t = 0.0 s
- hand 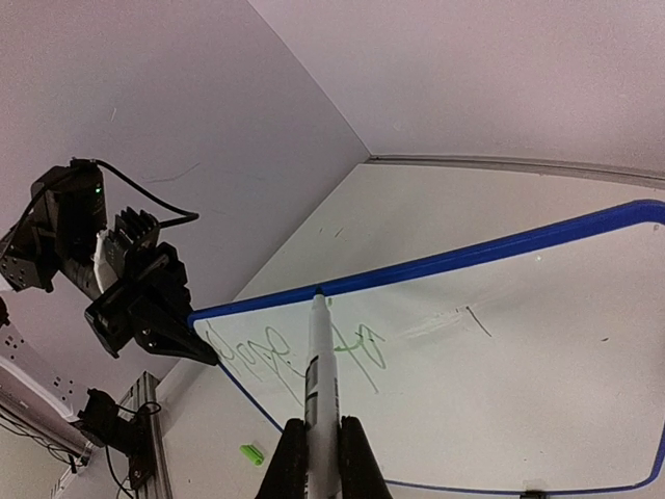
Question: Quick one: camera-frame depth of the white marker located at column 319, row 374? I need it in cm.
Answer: Roughly 10.4 centimeters.

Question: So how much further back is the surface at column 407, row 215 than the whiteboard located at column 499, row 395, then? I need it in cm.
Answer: The surface at column 407, row 215 is 41.1 centimeters farther back.

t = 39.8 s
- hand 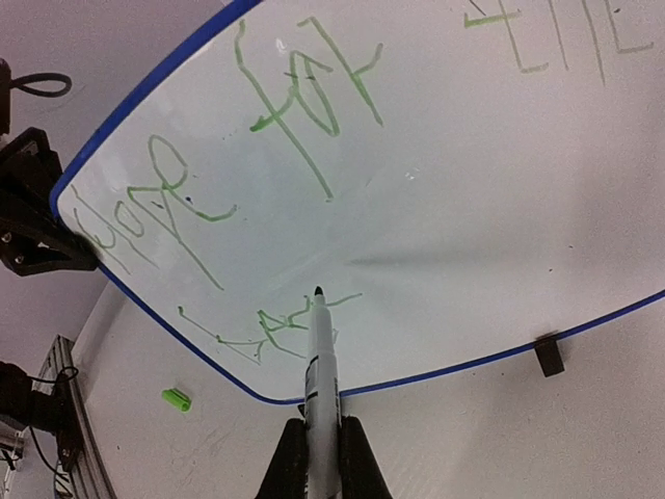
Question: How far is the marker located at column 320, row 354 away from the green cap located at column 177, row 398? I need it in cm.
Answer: I get 29.4 centimeters.

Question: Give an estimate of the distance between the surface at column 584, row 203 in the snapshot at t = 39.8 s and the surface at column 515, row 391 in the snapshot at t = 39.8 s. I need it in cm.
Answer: I'd say 12.3 centimeters.

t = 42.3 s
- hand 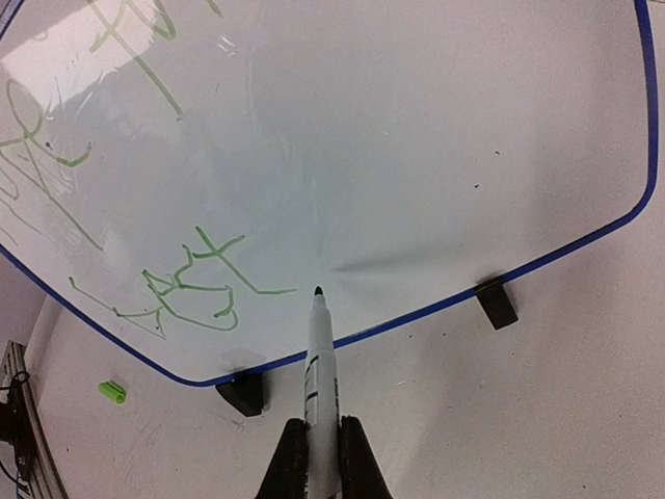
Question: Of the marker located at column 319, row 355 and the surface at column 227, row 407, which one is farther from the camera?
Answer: The surface at column 227, row 407 is further away.

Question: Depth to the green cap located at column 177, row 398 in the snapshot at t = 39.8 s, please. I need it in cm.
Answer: The green cap located at column 177, row 398 in the snapshot at t = 39.8 s sits about 33.1 centimeters away.

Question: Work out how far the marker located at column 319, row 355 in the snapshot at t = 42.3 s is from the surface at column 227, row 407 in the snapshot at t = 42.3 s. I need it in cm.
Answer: Close to 15.3 centimeters.

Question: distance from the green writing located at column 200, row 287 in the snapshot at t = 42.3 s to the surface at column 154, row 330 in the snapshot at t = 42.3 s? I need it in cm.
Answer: Straight line: 5.0 centimeters.

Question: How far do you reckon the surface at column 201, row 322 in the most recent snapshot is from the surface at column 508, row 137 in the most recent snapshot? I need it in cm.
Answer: They're about 16.2 centimeters apart.

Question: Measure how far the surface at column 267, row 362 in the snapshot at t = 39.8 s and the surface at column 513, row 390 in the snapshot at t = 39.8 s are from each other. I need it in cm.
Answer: approx 15.3 centimeters

